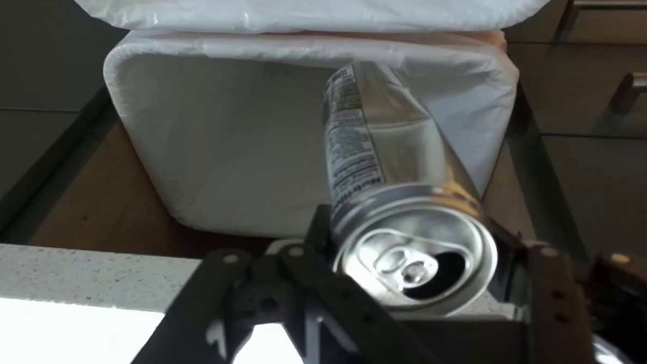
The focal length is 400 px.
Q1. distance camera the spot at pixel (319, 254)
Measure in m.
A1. The camera is 0.125m from the spot at pixel (319, 254).

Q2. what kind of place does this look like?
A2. it looks like a kitchen, with dark cabinets and a pale speckled countertop.

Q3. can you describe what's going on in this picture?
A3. a black gripper is holding a silver drink can with its top facing the camera. behind it are containers lined with white plastic bags, set in what looks like a pull-out cabinet. there are dark cabinet fronts around them and a light speckled counter edge with a bright patch of light on it.

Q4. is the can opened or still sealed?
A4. it's opened

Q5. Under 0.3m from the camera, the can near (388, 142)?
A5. Yes.

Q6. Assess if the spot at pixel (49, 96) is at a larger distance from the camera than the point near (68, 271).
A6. Yes.

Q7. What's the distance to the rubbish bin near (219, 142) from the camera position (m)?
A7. That's 0.484m.

